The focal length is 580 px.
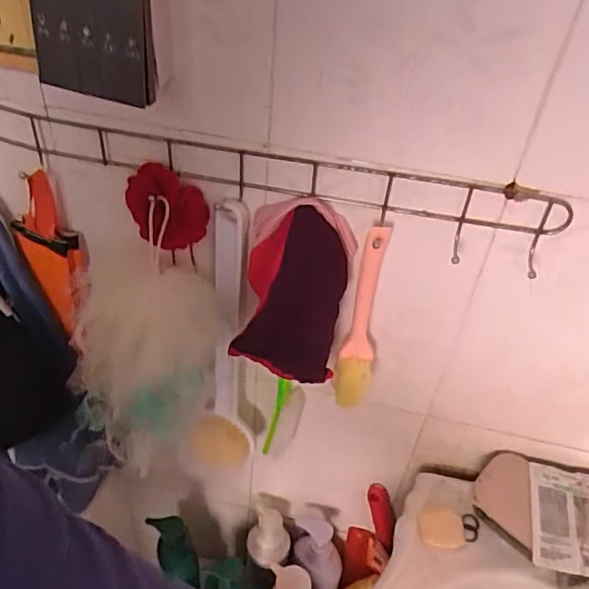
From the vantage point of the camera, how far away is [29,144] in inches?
20.78

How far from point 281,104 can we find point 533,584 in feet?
1.747

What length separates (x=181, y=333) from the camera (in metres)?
0.512

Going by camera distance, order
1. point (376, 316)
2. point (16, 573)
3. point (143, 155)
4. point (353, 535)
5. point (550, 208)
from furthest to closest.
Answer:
point (353, 535)
point (376, 316)
point (143, 155)
point (550, 208)
point (16, 573)

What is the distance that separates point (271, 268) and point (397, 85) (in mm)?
187

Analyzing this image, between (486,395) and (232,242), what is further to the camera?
(486,395)

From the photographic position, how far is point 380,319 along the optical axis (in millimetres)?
569

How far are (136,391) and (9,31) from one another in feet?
1.022

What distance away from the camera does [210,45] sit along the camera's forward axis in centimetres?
43.0

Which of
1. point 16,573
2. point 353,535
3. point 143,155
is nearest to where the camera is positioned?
point 16,573

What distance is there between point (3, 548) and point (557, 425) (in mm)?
539

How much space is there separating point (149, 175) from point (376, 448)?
1.306 ft

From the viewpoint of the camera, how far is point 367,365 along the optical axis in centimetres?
56.5

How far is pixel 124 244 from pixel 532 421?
46.0cm

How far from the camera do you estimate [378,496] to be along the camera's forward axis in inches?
28.50

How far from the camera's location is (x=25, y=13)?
0.423 m

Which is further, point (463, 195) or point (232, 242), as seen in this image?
point (232, 242)

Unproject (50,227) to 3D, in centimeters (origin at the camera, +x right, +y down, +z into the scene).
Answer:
(-23.1, -6.4, 55.5)

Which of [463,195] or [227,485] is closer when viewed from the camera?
[463,195]

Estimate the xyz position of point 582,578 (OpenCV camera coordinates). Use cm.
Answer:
(28.5, 28.2, 58.0)

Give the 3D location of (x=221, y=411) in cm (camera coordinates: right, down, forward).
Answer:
(-8.4, 13.6, 67.6)

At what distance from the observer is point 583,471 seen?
0.631 m

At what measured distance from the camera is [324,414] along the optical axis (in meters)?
0.672
